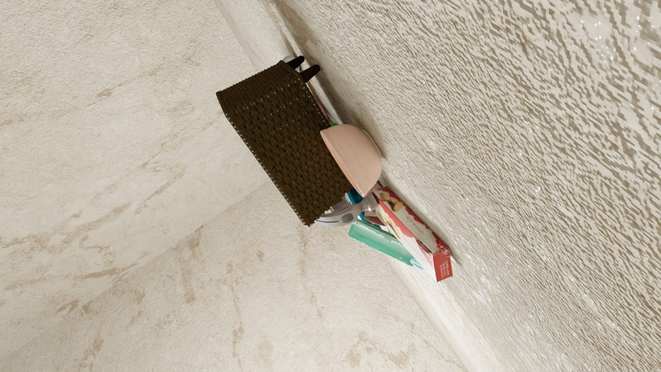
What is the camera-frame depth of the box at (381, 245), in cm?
116.1
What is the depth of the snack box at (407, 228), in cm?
99.3
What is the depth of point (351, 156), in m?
0.884
